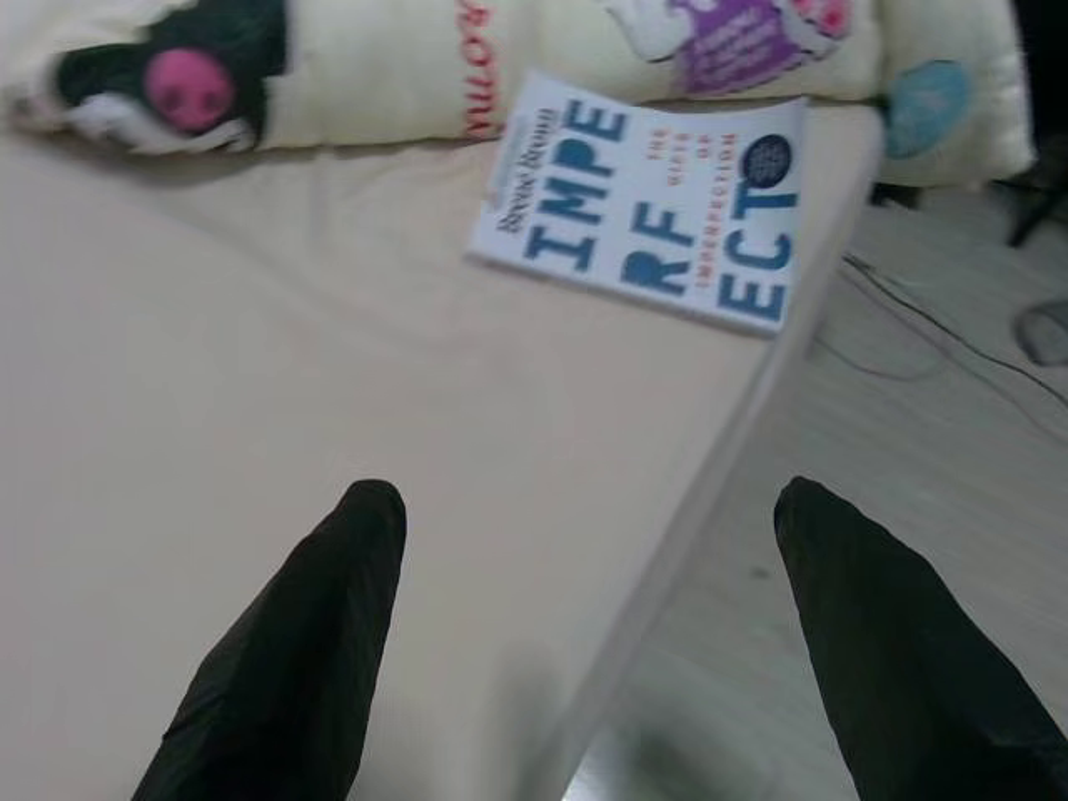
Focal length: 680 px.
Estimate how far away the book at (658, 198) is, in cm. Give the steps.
Physical size ≈ 19.0 cm
Opposite edges: (492, 174), (796, 218)
Apparent size = sqrt((796 - 492)^2 + (218 - 174)^2) = 307 px
Distance from the camera = focal length * physical size / apparent size = 680 * 19.0 / 307 = 42.1 cm
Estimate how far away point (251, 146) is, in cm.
42.4
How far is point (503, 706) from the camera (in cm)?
29.5
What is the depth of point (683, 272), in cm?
40.5
